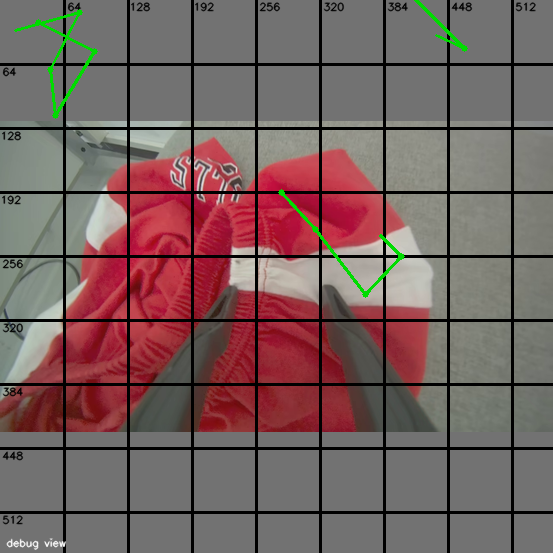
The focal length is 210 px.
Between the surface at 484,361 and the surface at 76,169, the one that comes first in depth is the surface at 484,361.
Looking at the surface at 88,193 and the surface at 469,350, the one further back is the surface at 88,193.
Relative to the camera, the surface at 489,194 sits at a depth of fourteen centimetres.
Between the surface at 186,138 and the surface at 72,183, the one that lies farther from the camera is the surface at 72,183.
